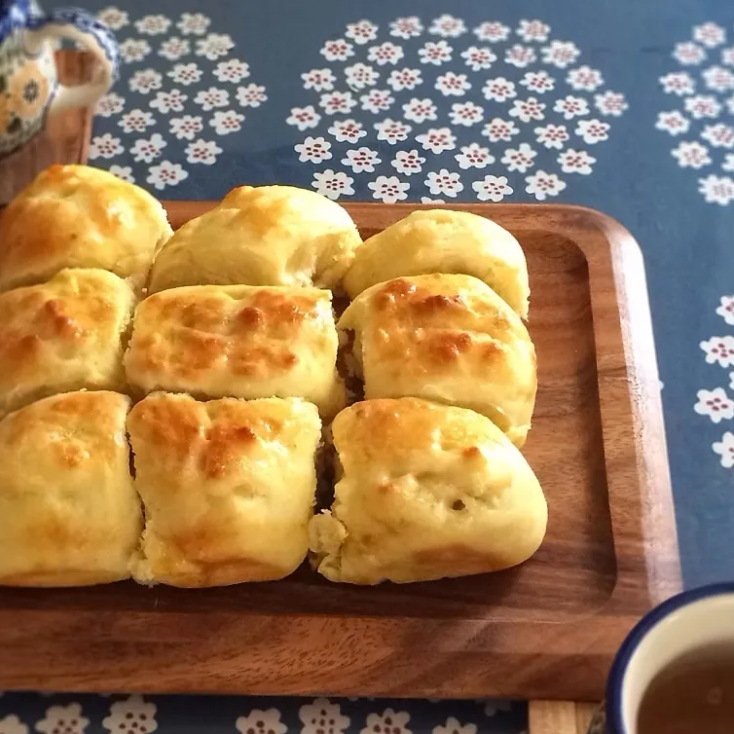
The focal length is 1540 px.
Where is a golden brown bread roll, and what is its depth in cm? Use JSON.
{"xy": [424, 495], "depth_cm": 44.0}
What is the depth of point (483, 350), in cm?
46.1
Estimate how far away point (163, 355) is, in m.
0.458
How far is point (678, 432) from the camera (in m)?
0.519
